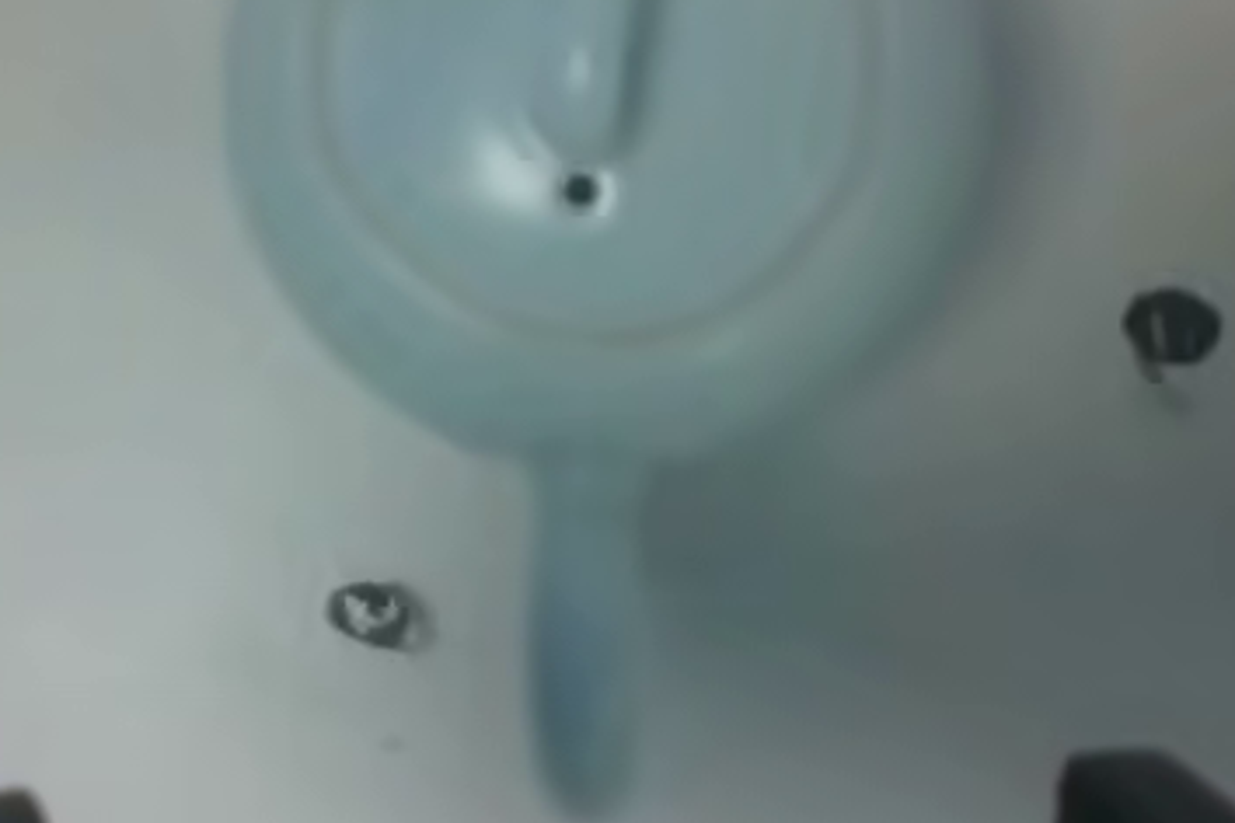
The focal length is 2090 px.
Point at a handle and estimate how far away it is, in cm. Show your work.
Position in the image: (584, 615)
Endpoints: (532, 639), (640, 639)
Apparent span = 640 - 532 = 108 px
Actual span ~ 1.3 cm
Depth = focal length * actual span / apparent span = 2090 * 1.3 / 108 = 25.2 cm
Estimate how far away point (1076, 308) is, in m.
0.246
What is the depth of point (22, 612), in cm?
25.4
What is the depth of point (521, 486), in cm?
25.0
